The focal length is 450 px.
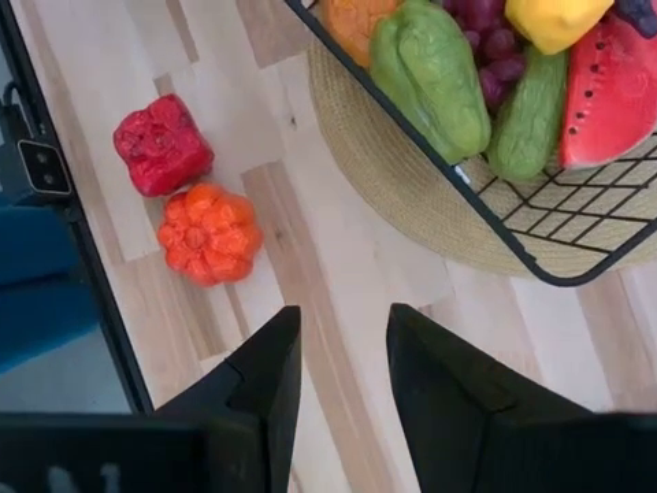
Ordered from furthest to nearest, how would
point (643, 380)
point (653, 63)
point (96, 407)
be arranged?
point (96, 407) > point (643, 380) > point (653, 63)

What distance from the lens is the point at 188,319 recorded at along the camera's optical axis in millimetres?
374

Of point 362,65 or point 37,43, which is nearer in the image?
point 362,65

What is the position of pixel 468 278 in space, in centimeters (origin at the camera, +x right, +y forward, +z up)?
(11.1, 36.0, -2.6)

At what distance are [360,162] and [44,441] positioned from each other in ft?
1.116

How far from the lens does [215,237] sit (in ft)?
1.023

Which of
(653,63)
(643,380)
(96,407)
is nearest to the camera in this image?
(653,63)

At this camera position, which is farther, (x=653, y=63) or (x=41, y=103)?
(x=41, y=103)

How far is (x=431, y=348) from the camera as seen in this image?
80mm

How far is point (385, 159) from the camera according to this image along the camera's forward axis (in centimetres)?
35.8

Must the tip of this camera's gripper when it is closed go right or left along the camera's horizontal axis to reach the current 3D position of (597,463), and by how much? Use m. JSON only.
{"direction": "right", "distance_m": 0.020}

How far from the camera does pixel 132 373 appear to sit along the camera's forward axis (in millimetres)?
380

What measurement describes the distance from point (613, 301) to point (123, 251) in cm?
40.1

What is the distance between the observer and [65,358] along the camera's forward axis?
130.0 centimetres

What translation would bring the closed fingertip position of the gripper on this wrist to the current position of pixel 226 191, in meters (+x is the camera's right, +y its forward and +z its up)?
(-0.081, 0.221, 0.061)

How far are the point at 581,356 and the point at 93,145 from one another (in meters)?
0.437

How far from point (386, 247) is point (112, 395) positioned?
1.251 m

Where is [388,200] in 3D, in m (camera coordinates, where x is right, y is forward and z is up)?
(0.047, 0.360, 0.037)

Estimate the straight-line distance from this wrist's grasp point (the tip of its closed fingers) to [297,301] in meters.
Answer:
0.262

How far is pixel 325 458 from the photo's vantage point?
375 mm

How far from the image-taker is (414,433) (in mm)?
86

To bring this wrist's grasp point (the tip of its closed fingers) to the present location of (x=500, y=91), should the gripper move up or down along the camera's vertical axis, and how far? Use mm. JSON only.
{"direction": "up", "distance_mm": 125}

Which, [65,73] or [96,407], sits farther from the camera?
[96,407]

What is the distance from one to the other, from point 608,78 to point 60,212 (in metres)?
0.426

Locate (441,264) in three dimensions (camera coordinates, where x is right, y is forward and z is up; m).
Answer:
(0.090, 0.361, -0.015)

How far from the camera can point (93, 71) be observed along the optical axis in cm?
36.7

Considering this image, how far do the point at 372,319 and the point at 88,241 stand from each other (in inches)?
10.01
